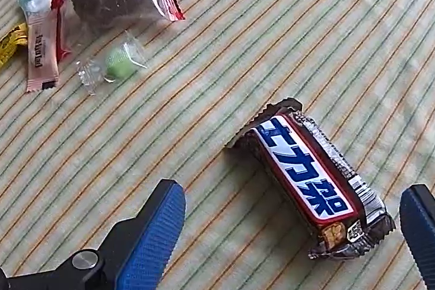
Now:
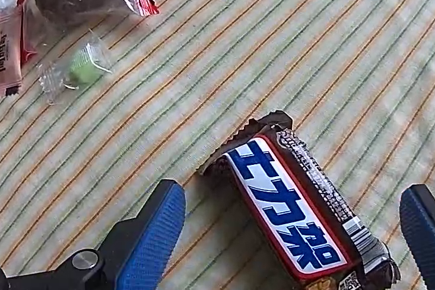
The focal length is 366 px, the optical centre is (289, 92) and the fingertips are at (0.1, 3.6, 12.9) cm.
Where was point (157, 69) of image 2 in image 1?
[185, 65]
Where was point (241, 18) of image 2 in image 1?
[255, 24]
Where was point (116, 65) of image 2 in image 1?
[149, 61]
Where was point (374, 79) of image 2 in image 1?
[366, 73]
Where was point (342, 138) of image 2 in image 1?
[342, 119]
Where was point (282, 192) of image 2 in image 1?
[300, 156]
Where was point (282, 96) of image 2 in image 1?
[292, 86]
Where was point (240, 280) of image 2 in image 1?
[265, 234]
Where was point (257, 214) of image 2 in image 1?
[280, 174]
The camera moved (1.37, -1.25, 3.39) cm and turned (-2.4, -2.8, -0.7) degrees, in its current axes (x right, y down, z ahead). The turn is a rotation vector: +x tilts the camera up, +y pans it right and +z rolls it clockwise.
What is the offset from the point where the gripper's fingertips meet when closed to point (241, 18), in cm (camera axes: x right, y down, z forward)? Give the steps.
Match in image 1: (255, 24)
Lens distortion: small
Corrected for the turn = (255, 24) rotated by (2.4, 2.8, 0.7) degrees = (274, 8)
Disparity in x = 274 − 241 = 33 px
Pixels from centre = 274 − 289 = -15 px
Depth = (focal length × move right − pixels from centre × move ahead) ÷ disparity = (366 × 1.37 − (-15) × 3.39) ÷ 33 = (501.42 − (-50.85)) ÷ 33 = 552.27 ÷ 33 = 16.7 cm
Right of the camera = (x − centre x) × depth ÷ focal length = (241 − 289) × 16.7 ÷ 366 = -2.2 cm
Down from the camera = (y − centre y) × depth ÷ focal length = (18 − 92) × 16.7 ÷ 366 = -3.4 cm
From the fingertips = (right, down, depth) − fingertips = (-2.2, -3.4, 16.7) − (0.1, 3.6, 12.9) = (-2.3, -7.0, 3.8) cm
Between the fingers? no
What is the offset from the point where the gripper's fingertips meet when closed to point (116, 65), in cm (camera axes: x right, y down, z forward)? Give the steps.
Match in image 1: (149, 61)
Lens distortion: too large to triangulate
Depth by eye ≈ 15.6 cm
Right of the camera ≈ -8.0 cm
Down from the camera ≈ -1.3 cm
From the fingertips = (right, down, depth) − fingertips = (-8.0, -1.3, 15.6) − (0.1, 3.6, 12.9) = (-8.1, -4.9, 2.7) cm
Between the fingers? no
